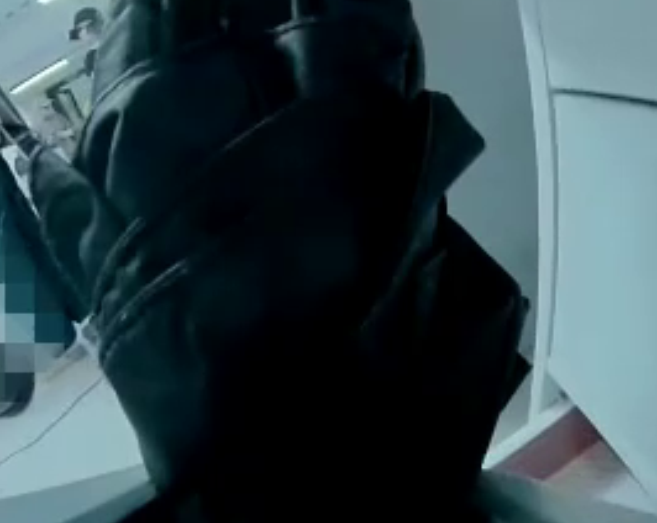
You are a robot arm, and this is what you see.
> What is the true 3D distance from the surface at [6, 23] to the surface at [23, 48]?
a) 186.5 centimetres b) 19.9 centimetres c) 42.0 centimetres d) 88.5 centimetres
c)
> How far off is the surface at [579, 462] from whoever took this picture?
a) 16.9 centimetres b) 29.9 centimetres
b)
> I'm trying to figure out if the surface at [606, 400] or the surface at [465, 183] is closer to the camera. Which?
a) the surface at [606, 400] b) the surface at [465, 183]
a)
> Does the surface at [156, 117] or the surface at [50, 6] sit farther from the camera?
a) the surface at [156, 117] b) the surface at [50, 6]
b)
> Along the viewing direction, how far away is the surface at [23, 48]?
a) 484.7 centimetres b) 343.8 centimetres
b)
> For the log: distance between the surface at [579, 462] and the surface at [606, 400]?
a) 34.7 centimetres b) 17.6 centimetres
b)
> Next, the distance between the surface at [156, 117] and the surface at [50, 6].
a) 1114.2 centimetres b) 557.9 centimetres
b)
